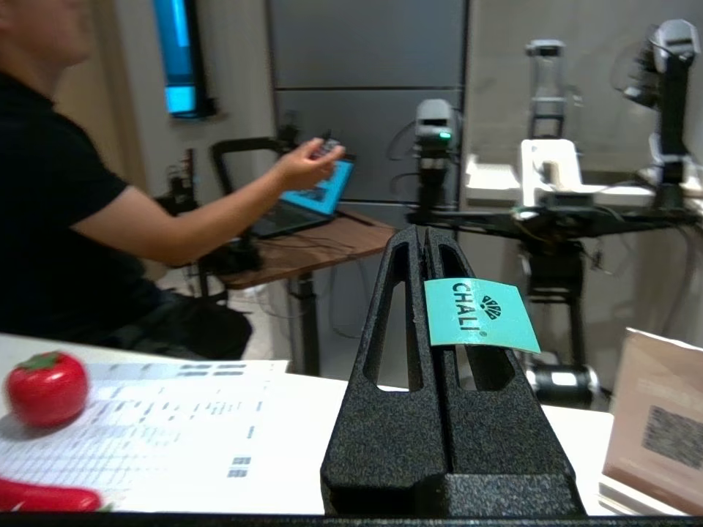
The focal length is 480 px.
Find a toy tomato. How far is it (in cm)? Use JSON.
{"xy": [46, 383], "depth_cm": 48.9}
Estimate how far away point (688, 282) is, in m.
1.35
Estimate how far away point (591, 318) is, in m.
1.65
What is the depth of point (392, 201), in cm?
166.5
